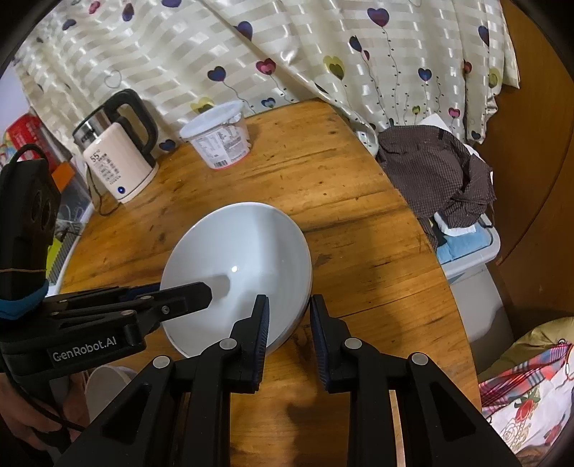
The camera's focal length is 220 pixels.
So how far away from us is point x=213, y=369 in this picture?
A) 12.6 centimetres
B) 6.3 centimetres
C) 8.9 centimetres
B) 6.3 centimetres

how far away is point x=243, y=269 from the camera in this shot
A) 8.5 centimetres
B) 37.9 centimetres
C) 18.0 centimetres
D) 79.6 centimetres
C) 18.0 centimetres

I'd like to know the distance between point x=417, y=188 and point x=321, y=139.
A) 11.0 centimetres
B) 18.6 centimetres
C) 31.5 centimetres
C) 31.5 centimetres

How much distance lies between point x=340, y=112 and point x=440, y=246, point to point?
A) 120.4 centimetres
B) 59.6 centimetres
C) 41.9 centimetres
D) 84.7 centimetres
C) 41.9 centimetres

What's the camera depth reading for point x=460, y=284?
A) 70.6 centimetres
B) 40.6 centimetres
A) 70.6 centimetres

